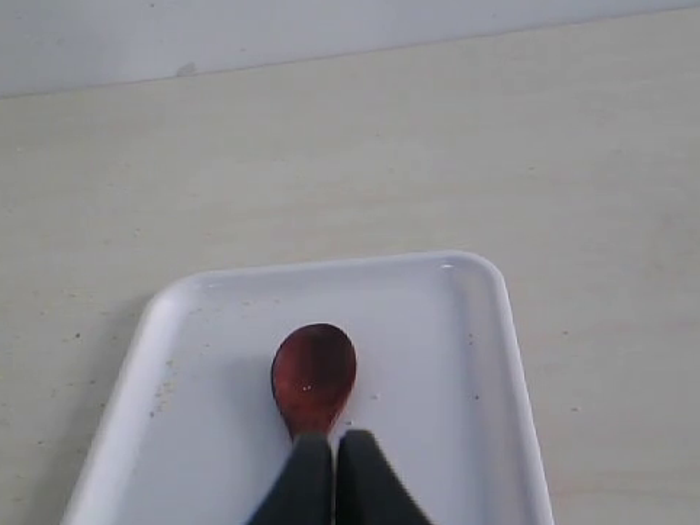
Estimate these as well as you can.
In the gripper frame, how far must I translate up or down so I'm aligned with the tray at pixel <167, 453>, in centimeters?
11.5 cm down.
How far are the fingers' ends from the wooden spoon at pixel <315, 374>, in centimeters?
About 21.4 cm.
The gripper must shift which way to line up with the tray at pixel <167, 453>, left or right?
Left.
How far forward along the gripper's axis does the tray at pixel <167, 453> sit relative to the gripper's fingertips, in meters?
About 0.185 m.
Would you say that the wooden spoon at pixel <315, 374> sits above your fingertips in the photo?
Yes.
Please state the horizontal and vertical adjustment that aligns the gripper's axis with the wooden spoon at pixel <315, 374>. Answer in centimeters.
0.7 cm to the left / 8.2 cm down.
